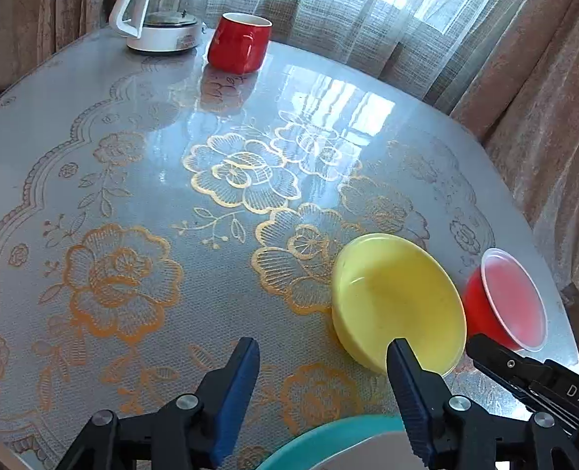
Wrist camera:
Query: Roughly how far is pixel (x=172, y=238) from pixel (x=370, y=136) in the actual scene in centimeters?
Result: About 32 cm.
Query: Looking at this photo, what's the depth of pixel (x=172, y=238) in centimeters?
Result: About 21 cm.
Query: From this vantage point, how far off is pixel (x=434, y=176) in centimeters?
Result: About 41 cm.
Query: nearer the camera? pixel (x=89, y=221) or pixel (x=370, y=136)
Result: Pixel (x=89, y=221).
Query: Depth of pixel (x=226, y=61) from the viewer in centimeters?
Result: About 39 cm.
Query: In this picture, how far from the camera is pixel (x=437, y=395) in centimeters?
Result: About 7 cm.
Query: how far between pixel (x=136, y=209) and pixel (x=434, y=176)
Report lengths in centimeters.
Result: About 40 cm.
